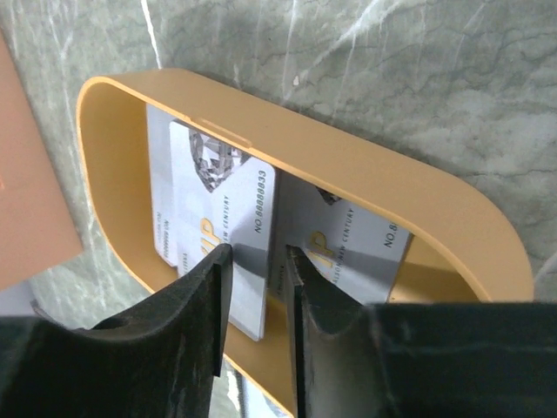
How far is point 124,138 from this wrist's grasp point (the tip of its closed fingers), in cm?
9.4

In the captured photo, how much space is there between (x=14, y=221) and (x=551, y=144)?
0.371m

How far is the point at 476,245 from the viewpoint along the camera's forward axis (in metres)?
0.087

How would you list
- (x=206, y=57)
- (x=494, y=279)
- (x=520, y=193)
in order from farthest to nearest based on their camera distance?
(x=206, y=57) > (x=520, y=193) > (x=494, y=279)

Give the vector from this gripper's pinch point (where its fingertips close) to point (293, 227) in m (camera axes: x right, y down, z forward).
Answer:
(0.014, -0.010, 0.006)

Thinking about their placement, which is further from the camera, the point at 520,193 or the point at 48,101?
the point at 48,101

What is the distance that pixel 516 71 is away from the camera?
97 mm

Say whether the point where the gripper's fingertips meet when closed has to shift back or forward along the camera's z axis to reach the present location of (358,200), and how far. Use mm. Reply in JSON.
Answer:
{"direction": "back", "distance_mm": 59}

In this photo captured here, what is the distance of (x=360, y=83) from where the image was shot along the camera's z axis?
124 mm

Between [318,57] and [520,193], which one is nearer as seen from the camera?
[520,193]

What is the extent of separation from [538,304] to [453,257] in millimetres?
48

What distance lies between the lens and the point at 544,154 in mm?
99

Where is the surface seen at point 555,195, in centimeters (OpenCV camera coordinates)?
(7.4, -0.4, 10.1)

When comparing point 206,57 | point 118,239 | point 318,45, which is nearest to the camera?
point 318,45

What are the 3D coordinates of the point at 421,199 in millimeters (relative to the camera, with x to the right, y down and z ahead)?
(35, -2, 94)

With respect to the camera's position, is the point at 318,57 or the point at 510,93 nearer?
the point at 510,93

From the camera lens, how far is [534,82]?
9.5 centimetres

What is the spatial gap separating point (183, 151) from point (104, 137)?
2.28 inches

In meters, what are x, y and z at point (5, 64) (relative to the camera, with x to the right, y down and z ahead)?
(-0.223, -0.118, 0.302)

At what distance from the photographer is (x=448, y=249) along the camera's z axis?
3.18 inches

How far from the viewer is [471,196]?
104 millimetres

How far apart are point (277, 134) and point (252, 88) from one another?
4.9 cm

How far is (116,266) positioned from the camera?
0.326 m

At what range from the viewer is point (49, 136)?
1.031 ft

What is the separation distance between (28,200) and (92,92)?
0.734 feet

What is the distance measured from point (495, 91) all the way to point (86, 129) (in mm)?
163

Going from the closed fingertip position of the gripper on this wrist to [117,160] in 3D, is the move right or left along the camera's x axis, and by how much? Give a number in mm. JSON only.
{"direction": "left", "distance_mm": 74}
